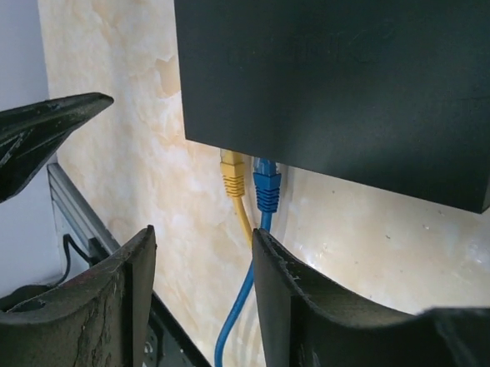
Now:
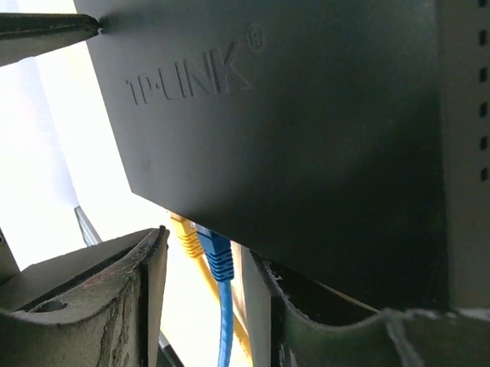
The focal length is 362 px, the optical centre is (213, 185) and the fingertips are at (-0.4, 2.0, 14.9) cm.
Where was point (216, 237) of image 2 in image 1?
[274, 176]
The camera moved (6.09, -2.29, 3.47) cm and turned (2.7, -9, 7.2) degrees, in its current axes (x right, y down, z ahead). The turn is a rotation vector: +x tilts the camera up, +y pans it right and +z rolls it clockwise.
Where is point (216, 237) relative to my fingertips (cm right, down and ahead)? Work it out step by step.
Same point in image 1: (274, 176)
Lens distortion: small
With the camera's turn undone = (274, 176) rotated by (-2.7, 9, -7.2) degrees = (334, 181)
Disparity in x = 334 - 216 = 118 px
Pixels from centre = 334 - 213 = 121 px
Depth = (focal length * move right - pixels from centre * move ahead) / disparity = (362 * 6.09 - 121 * 3.47) / 118 = (2204.58 - 419.87) / 118 = 1784.71 / 118 = 15.1 cm
Right of the camera = (x - centre x) * depth / focal length = (216 - 213) * 15.1 / 362 = 0.1 cm
Down from the camera = (y - centre y) * depth / focal length = (237 - 185) * 15.1 / 362 = 2.2 cm
From the fingertips = (right, down, depth) - fingertips = (0.1, 2.2, 15.1) - (-0.4, 2.0, 14.9) = (0.5, 0.2, 0.2) cm
Would the fingertips close on that exact spot? yes
